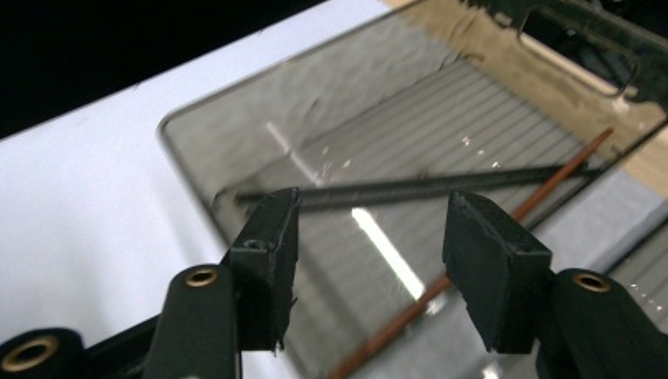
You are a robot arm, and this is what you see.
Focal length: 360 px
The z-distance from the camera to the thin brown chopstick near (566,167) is 24.1 cm.
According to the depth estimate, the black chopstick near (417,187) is 24.3 cm from the camera.
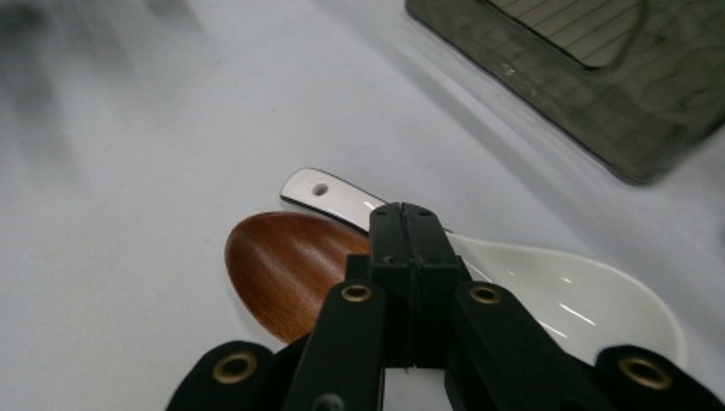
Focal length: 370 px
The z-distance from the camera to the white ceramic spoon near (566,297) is 11.6 cm.
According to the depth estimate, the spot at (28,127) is 18.9 cm from the camera.
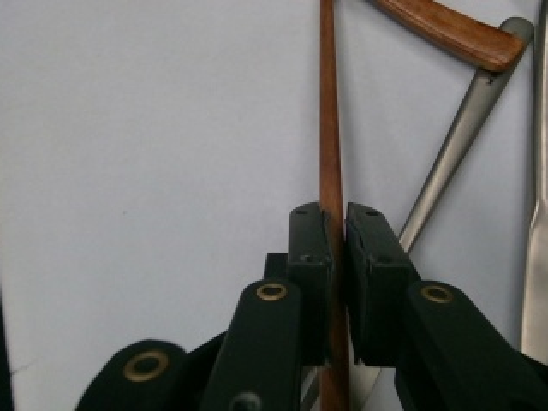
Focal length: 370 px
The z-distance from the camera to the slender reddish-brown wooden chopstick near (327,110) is 13.2 cm.
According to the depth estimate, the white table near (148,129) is 15.8 cm from the camera.
